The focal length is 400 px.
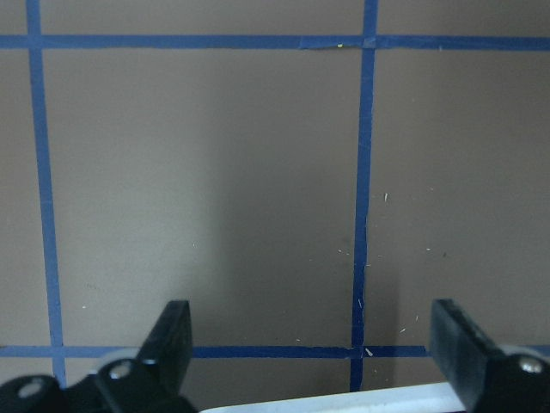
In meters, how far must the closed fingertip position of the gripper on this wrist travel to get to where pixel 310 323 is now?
0.17

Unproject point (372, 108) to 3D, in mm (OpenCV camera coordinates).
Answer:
(67, -71, 297)

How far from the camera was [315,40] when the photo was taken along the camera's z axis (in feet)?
0.95

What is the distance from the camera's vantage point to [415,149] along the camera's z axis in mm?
301

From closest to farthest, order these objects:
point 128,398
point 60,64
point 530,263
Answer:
point 128,398 → point 60,64 → point 530,263

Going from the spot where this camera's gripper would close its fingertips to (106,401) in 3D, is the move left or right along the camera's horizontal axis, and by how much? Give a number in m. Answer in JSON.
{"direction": "left", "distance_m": 0.049}

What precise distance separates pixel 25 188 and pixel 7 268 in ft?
0.21

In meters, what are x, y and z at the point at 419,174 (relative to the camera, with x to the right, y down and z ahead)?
(0.104, -0.024, 0.304)

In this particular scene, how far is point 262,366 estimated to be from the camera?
1.060ft

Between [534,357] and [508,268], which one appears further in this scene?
[508,268]

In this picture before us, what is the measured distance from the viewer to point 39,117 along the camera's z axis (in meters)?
0.30

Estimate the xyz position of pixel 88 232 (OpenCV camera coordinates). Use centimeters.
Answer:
(-14.8, 2.1, 30.9)

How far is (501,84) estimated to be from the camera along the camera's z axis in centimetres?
29.6

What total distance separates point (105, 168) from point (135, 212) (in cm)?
4.0

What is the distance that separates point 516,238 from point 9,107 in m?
0.40

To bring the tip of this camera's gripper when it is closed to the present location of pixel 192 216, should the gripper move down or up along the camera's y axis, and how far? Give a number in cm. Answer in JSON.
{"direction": "up", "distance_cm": 3.0}

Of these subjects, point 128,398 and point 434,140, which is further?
point 434,140

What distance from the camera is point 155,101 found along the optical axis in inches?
11.66

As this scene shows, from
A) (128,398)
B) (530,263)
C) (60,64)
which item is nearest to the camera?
(128,398)

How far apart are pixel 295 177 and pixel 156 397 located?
9.20 inches

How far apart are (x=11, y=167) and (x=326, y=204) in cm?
23.9

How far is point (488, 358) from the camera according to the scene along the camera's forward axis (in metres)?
0.10

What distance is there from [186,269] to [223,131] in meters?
0.11

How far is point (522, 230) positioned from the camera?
0.31 m

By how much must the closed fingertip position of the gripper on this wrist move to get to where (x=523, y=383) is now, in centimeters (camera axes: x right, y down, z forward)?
(4.2, 0.1, -7.0)

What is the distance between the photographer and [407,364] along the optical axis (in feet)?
1.06

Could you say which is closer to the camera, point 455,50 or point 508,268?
point 455,50
